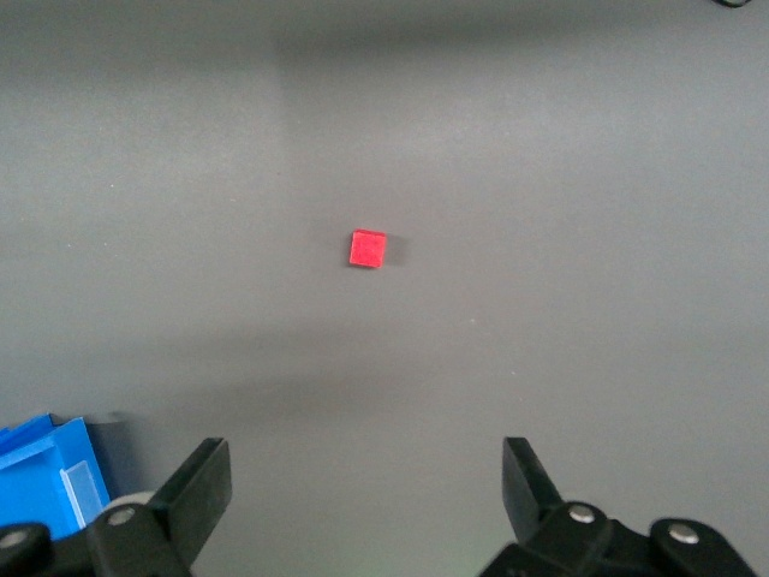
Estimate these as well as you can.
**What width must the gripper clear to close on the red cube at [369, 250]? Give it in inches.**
Maybe 1.5 in.

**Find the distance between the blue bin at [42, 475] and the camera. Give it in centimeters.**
Estimated at 58.6 cm.

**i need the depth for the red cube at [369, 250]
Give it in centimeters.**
It's 53.1 cm away.

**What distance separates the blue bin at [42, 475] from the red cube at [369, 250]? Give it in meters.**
About 0.507 m apart.

